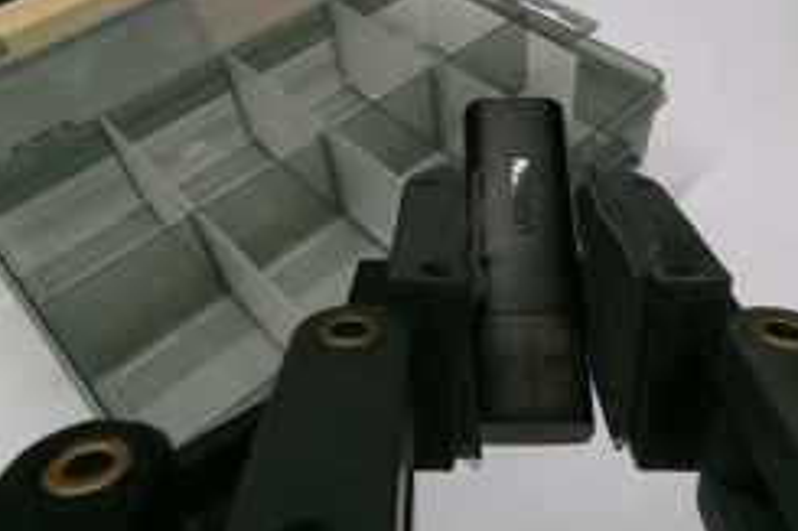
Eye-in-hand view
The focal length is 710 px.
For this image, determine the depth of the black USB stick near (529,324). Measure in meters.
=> It's roughly 0.095 m from the lens.
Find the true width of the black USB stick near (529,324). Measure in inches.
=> About 0.5 in across.
